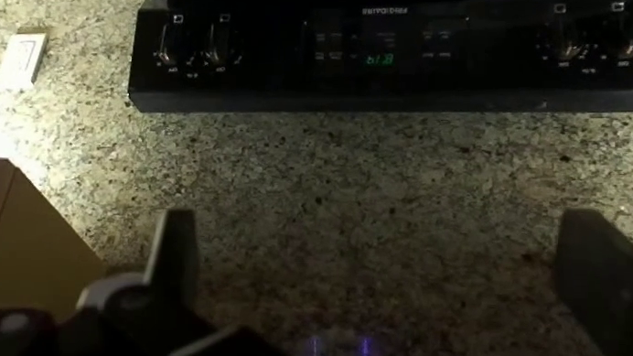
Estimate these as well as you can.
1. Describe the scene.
A speckled stone surface fills most of the view, with a black appliance control panel with knobs and a green display along the top. A brown, box-like shape is at the left, and dark, blurry gripper parts show at the lower edges. The lighting is dim, with a bright patch at the left.
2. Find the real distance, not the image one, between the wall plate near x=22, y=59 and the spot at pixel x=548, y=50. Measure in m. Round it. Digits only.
0.84
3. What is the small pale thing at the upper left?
A light-coloured wall plate
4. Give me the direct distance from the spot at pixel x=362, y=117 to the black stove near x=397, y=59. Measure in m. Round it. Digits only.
0.11
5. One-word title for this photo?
Countertop
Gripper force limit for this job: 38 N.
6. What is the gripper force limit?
The gripper force limit is 38 N.
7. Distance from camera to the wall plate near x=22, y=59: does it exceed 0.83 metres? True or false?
True.
